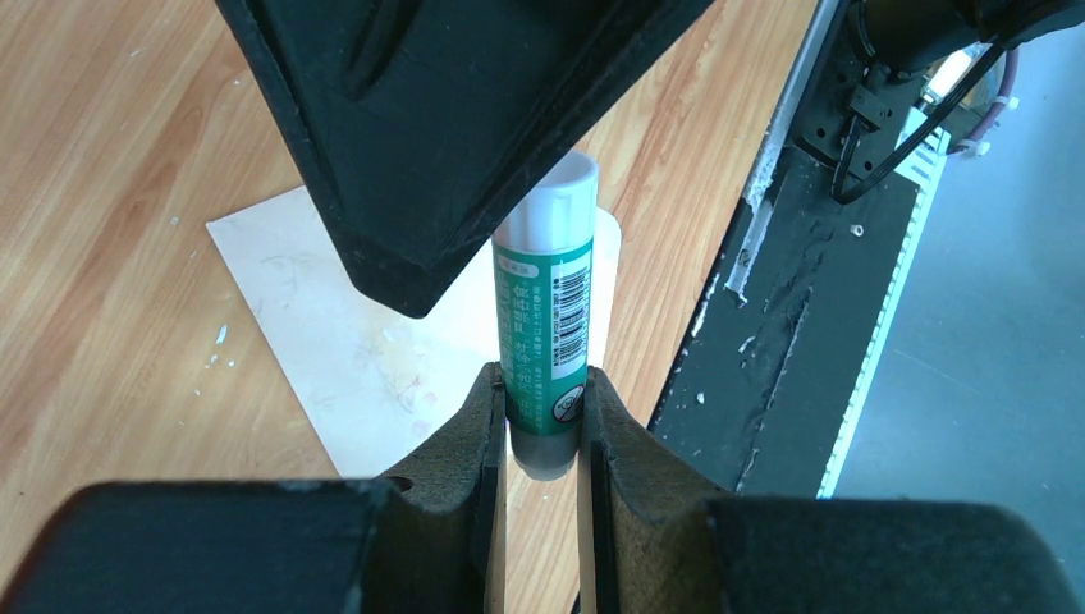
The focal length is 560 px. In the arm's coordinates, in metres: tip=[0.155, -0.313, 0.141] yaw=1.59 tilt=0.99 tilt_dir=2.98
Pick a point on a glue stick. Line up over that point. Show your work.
Glue stick: at (544, 233)
Spot straight below the gripper: (478, 366)
Offset right in the image ≈ -0.015 m, ignoring height (the point only appears right of the landing spot because of the viewpoint)
Offset up in the image ≈ 0.026 m
Image right, in the arm's axes = (cos(yaw), sin(yaw)) = (cos(1.59), sin(1.59)) = (-0.019, 1.000)
Image up, in the arm's axes = (-sin(yaw), cos(yaw)) = (-1.000, -0.019)
Move = offset right · image right + offset up · image up = -0.015 · (-0.019, 1.000) + 0.026 · (-1.000, -0.019) = (-0.026, -0.015) m
New position = tip + move = (0.155, -0.313) + (-0.026, -0.015) = (0.129, -0.328) m
Distance to move = √((-0.026)² + (-0.015)²) = 0.030 m
Already lined up (within 0.02 m)? 0.030 ≥ 0.02, so no
